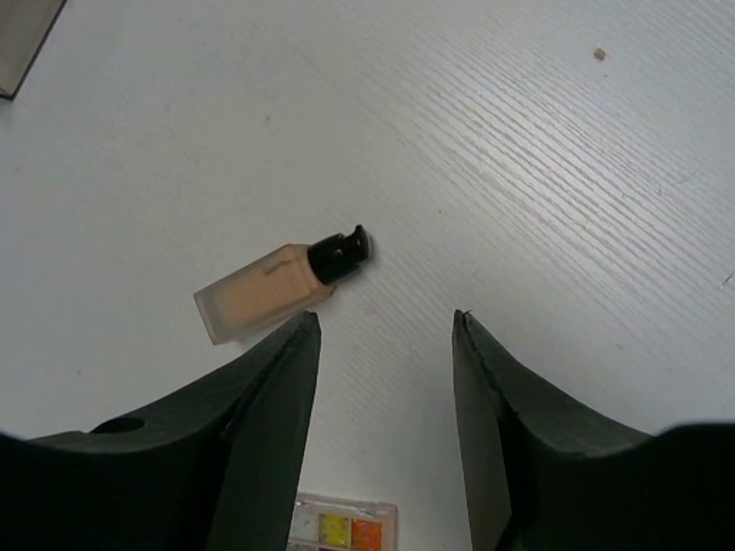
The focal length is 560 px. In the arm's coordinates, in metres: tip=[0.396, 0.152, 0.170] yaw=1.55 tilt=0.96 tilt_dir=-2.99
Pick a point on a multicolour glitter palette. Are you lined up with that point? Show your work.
Multicolour glitter palette: pixel (343, 540)
Spot straight below the gripper: (466, 308)
Offset right in the picture ≈ -0.069 m
Offset up in the picture ≈ -0.129 m
Picture right, in the arm's axes = (cos(yaw), sin(yaw)) = (cos(1.55), sin(1.55)) = (0.021, 1.000)
Picture up, in the arm's axes = (-sin(yaw), cos(yaw)) = (-1.000, 0.021)
Move = offset right × picture right + offset up × picture up = -0.069 × (0.021, 1.000) + (-0.129) × (-1.000, 0.021) = (0.128, -0.072) m
New position = tip + move = (0.396, 0.152) + (0.128, -0.072) = (0.524, 0.080) m
Length of the move = √(0.128² + (-0.072)²) = 0.147 m
Lined up (within 0.02 m)? 0.147 ≥ 0.02, so no
